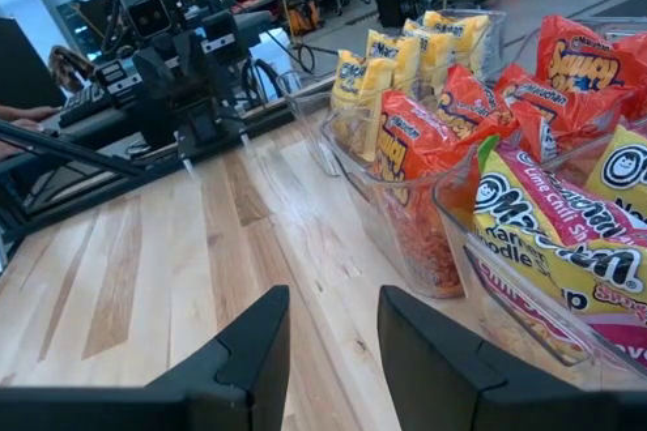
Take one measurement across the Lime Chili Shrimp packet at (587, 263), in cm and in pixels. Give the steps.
Real size ≈ 4.6 cm
Edge pixels: (564, 304), (619, 208)
Size in pixels = √((619 − 564)² + (304 − 208)²) = 111 px
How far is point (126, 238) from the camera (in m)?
0.553
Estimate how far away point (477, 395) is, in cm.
5.9
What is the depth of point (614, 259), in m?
0.143
